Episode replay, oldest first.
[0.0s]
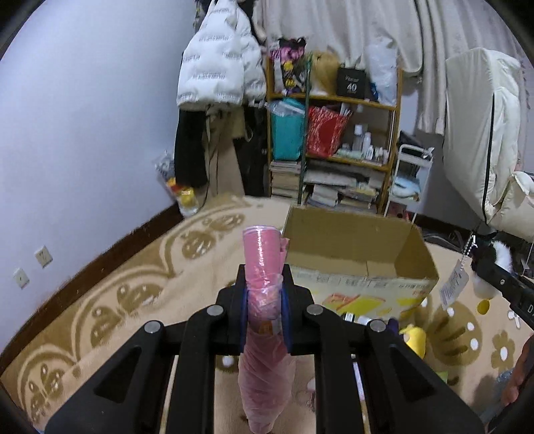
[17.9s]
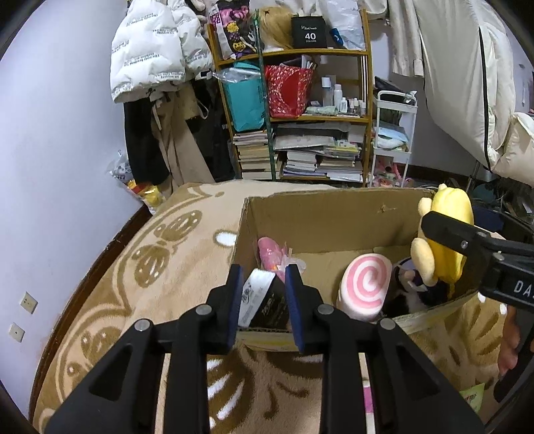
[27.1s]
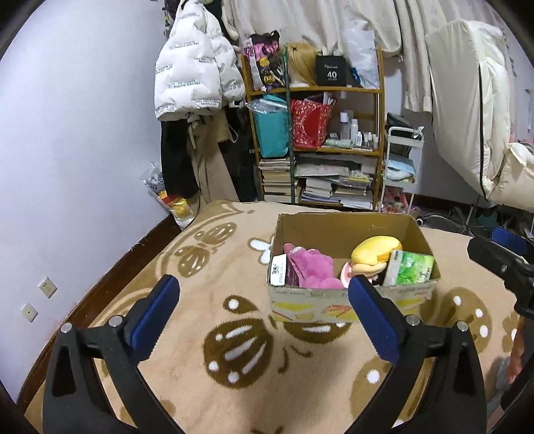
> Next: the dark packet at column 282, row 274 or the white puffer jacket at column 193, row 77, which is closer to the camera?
the dark packet
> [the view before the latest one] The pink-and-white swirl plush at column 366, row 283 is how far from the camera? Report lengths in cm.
The camera is 18.8 cm from the pink-and-white swirl plush at column 366, row 283.
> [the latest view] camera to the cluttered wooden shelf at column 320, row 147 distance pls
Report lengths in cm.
Approximately 100.4 cm.
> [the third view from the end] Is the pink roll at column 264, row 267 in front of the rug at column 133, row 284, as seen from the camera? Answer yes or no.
Yes
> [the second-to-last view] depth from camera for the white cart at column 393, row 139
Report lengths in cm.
Depth: 76.9 cm.
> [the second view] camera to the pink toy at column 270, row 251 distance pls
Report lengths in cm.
Approximately 24.4 cm.
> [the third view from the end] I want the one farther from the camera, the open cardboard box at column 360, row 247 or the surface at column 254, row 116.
The surface at column 254, row 116, it's more distant.
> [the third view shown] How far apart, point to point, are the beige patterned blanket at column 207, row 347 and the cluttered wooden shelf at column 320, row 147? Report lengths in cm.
Estimated: 100.9 cm.
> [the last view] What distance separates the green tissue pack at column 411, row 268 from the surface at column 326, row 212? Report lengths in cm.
The distance is about 16.7 cm.
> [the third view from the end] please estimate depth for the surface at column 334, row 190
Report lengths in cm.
112.8 cm from the camera.
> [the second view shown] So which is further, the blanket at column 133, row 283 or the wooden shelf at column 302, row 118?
The more distant is the wooden shelf.
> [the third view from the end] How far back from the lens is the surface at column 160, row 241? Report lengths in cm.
That's 48.1 cm.
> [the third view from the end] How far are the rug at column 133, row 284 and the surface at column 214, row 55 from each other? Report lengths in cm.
It comes to 89.2 cm.
